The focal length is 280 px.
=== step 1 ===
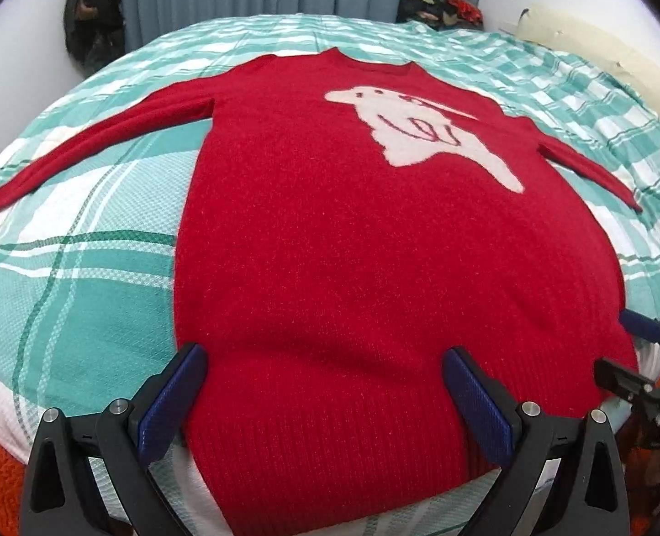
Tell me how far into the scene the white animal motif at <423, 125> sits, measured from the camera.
~21.7 cm
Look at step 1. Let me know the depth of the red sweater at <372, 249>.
~12.2 cm
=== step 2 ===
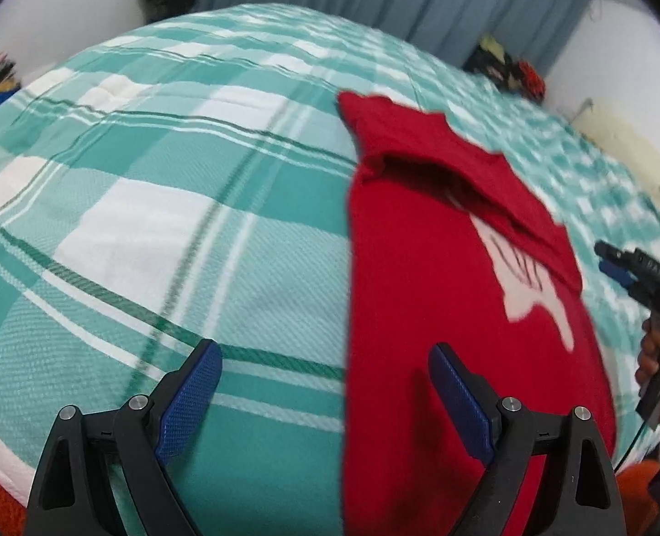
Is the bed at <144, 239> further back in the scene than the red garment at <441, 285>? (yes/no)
no
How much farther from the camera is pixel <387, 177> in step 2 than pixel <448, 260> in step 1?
8.7 cm
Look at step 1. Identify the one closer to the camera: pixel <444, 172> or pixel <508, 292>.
pixel <508, 292>
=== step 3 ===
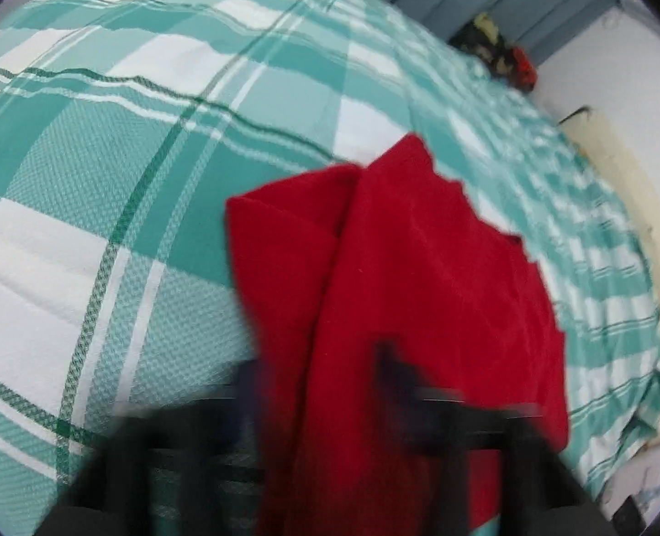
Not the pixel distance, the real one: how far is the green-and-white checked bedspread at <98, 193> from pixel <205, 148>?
~5.8 cm
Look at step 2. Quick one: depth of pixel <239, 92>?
~24.0 cm
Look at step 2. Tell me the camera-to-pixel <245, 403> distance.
~9.4 cm
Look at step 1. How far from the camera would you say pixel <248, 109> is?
~19.8 cm
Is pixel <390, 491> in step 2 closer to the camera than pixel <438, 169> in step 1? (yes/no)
yes
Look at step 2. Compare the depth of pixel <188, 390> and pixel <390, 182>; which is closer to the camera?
pixel <188, 390>
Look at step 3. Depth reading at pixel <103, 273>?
~8.1 cm
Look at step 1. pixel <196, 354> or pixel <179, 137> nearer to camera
pixel <196, 354>
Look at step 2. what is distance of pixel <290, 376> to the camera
~10.5 cm
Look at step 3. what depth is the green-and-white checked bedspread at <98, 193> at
~8.8 cm
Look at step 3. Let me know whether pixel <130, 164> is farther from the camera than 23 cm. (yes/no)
no
